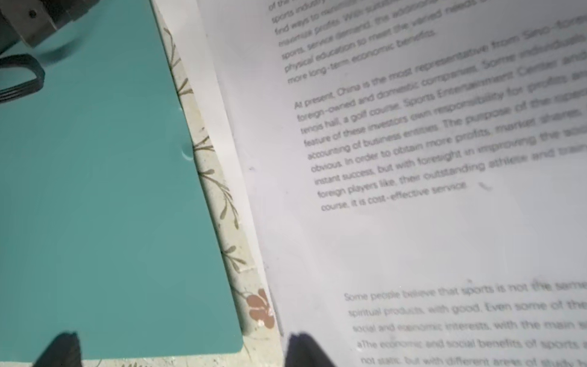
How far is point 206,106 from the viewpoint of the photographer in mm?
203

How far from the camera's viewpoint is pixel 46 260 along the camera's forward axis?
0.259 m

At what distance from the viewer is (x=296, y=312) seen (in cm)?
20.9

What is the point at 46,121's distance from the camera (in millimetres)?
239

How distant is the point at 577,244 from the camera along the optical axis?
172 millimetres

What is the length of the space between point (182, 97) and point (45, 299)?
17.7 centimetres

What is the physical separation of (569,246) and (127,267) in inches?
7.98

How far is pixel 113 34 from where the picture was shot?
8.34 inches

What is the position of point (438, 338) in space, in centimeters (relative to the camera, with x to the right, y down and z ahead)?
(5.3, 5.6, 19.2)

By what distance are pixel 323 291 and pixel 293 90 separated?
87mm

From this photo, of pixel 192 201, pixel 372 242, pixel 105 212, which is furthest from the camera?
pixel 105 212

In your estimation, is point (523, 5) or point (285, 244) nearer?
point (523, 5)

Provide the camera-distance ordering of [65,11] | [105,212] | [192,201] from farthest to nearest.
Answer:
[105,212]
[192,201]
[65,11]

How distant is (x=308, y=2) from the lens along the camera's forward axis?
0.590 feet

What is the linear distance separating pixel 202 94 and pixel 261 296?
3.90 inches

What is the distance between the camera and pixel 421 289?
0.190 m

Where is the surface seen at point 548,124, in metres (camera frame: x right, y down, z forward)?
(0.084, -0.021, 0.167)

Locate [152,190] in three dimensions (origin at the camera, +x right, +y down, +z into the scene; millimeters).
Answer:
(-80, 4, 222)

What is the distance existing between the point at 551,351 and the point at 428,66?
103 mm

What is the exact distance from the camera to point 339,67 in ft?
0.596

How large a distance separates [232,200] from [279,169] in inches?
1.18

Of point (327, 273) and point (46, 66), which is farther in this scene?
point (46, 66)

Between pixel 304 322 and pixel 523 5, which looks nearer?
pixel 523 5
